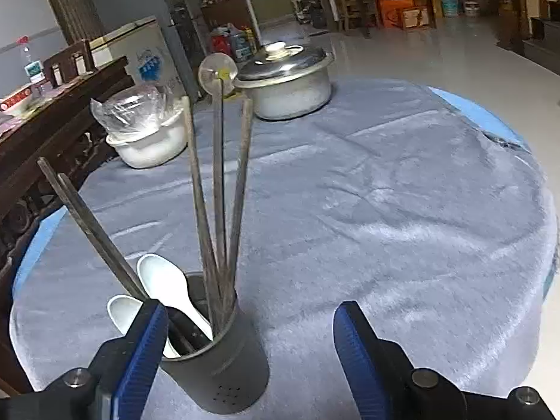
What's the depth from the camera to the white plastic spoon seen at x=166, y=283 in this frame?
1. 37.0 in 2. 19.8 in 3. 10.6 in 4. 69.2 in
3

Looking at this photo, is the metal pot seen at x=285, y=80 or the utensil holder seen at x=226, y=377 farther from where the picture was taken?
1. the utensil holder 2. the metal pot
2

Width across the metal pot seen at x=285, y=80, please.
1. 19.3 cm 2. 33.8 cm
1

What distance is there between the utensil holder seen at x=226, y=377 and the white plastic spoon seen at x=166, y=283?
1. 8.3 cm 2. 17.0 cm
1

